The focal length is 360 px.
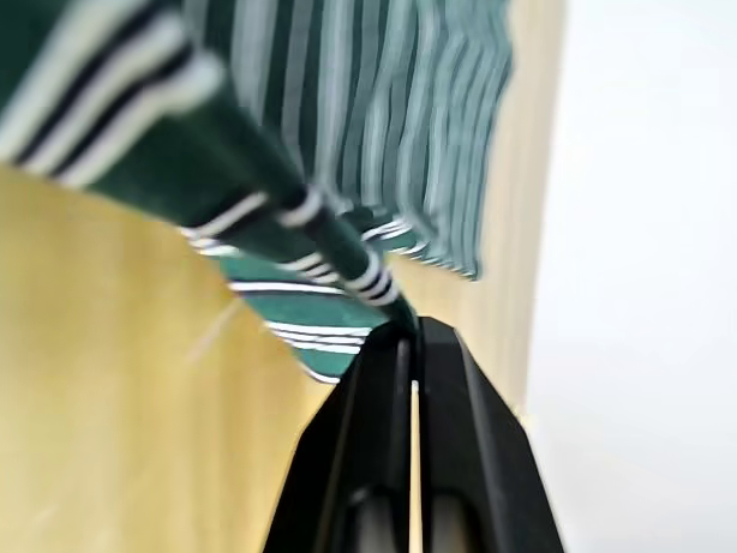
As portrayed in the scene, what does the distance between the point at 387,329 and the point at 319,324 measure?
0.051m

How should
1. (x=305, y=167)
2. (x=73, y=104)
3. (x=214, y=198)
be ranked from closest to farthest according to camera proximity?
(x=73, y=104)
(x=214, y=198)
(x=305, y=167)

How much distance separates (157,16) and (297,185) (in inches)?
1.96

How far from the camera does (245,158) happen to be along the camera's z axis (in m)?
0.104

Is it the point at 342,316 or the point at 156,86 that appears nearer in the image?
the point at 156,86

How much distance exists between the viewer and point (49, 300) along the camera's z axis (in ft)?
0.263

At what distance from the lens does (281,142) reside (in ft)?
0.443

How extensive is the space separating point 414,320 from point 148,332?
2.85 inches

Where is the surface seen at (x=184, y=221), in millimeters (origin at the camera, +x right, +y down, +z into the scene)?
(-50, -15, 102)

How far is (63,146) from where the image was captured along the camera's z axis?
73mm

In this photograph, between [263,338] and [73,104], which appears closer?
[73,104]

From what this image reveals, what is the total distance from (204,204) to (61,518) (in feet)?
0.276

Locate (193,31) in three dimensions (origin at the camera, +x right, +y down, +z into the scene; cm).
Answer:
(-4.7, -6.6, 10.4)

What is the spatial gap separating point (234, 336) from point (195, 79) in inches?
3.00

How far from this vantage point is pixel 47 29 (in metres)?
0.073

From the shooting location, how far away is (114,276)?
91 mm

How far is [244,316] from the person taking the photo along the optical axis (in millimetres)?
126

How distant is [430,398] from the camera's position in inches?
2.46

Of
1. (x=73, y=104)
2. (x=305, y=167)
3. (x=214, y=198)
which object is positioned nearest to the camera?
(x=73, y=104)

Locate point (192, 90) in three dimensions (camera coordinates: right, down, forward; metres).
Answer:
(-0.037, -0.039, 0.081)

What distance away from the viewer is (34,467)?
0.078 meters

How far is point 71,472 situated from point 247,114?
0.103m

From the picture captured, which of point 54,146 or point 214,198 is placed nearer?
point 54,146
